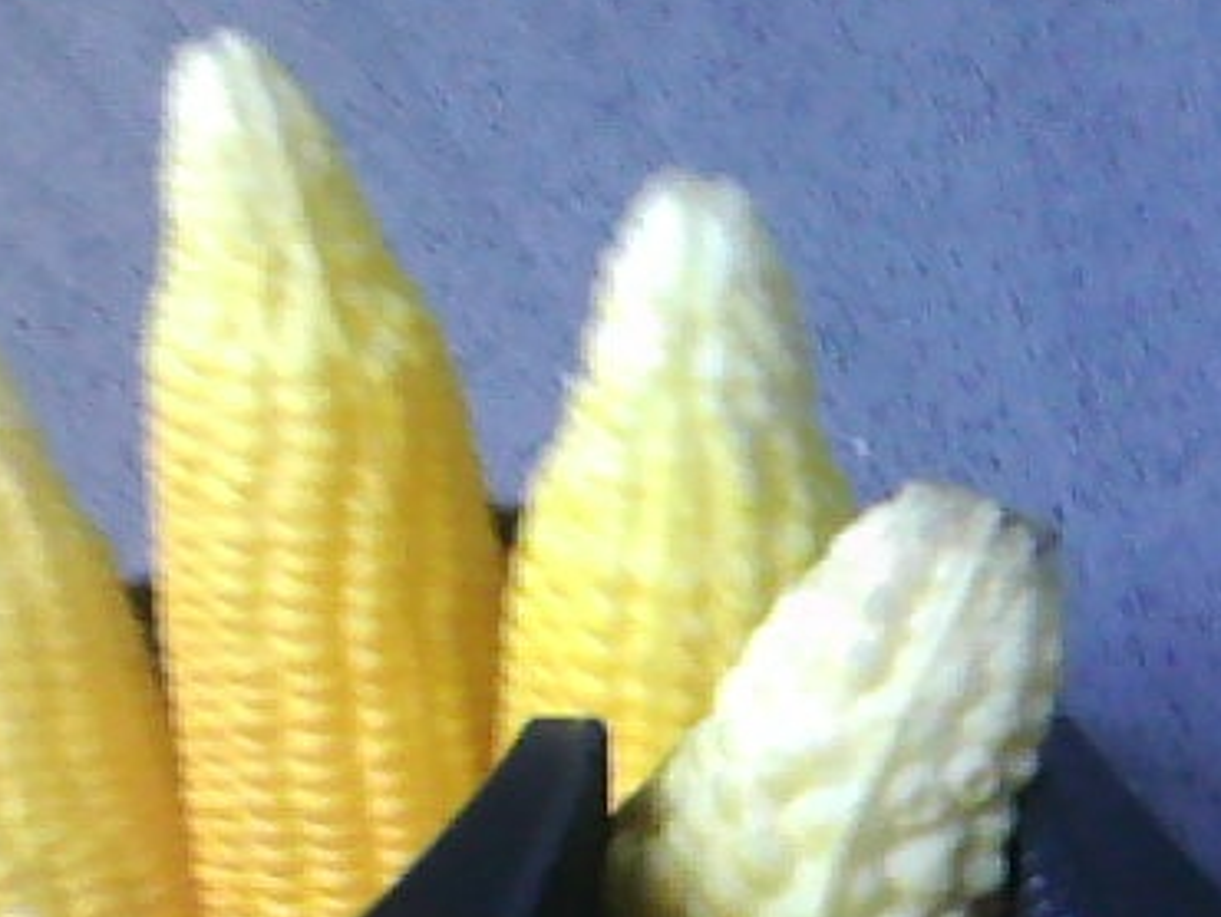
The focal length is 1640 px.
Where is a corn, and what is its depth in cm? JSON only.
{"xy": [325, 539], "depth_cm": 20.6}
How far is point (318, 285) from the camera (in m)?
0.204
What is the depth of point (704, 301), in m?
0.165
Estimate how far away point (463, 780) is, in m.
0.223
